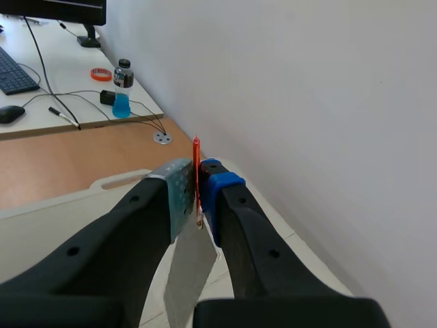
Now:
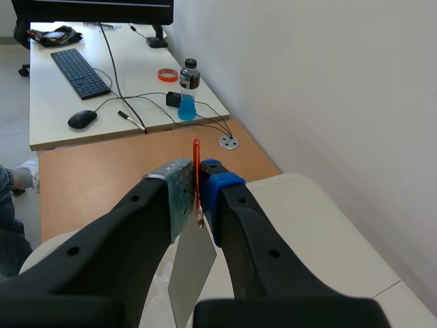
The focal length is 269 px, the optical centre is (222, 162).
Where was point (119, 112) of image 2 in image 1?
[49, 108]
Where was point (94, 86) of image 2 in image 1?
[20, 81]
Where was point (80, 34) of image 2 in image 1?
[1, 27]
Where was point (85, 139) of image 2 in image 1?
[12, 134]
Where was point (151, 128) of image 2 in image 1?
[85, 125]
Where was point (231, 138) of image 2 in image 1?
[165, 134]
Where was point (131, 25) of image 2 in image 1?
[60, 22]
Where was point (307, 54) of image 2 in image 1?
[227, 59]
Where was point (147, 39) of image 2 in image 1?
[78, 38]
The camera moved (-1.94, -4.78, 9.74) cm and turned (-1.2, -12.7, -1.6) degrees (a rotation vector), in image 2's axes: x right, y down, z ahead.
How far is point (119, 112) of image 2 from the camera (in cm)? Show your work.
Match in image 1: (49, 108)
Lens distortion: small
Without the rotation = (49, 108) rotated by (1.2, 12.7, 1.6) degrees = (125, 105)
Disparity in y = 105 − 112 = -7 px, too small to triangulate
Estimated depth ≈ 96.9 cm
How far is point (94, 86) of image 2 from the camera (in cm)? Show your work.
Match in image 1: (20, 81)
Lens distortion: small
Without the rotation = (20, 81) rotated by (1.2, 12.7, 1.6) degrees = (102, 81)
Disparity in x = 102 − 94 = 8 px, too small to triangulate
Estimated depth ≈ 104.4 cm
